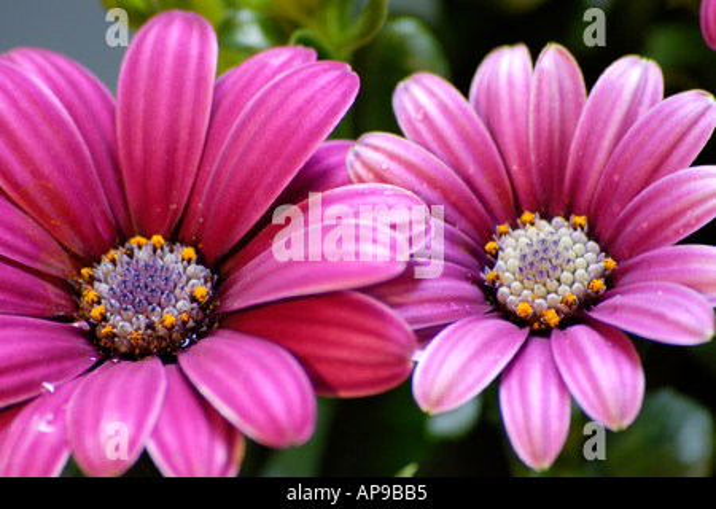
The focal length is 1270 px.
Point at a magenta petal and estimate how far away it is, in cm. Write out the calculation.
Position in the image: (164, 115)
Edges: (150, 234), (177, 11)
Apparent size = √((177 − 150)² + (234 − 11)²) = 225 px
Real size ≈ 2.3 cm
Depth = focal length × real size / apparent size = 1270 × 2.3 / 225 = 13.0 cm
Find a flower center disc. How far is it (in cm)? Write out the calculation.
Position in the image: (147, 298)
Edges: (80, 315), (215, 280)
Apparent size = √((215 − 80)² + (315 − 280)²) = 139 px
Real size ≈ 1.4 cm
Depth = focal length × real size / apparent size = 1270 × 1.4 / 139 = 12.8 cm
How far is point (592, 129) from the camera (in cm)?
12.8
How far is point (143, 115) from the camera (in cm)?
13.0
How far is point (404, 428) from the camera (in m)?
0.13
